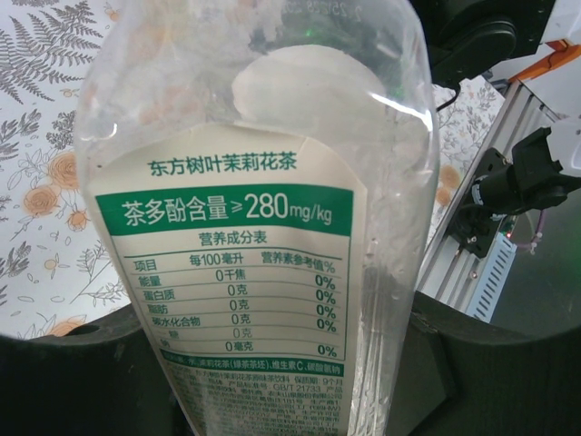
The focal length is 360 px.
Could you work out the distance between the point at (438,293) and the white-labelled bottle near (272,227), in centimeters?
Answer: 47.5 centimeters
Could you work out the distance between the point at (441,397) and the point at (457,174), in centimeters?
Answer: 55.7 centimeters
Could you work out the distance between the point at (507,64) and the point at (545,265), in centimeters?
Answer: 39.7 centimeters
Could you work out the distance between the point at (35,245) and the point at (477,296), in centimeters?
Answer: 53.7 centimeters
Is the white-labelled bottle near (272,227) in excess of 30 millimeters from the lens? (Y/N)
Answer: Y
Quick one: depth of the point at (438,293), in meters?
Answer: 0.476 meters
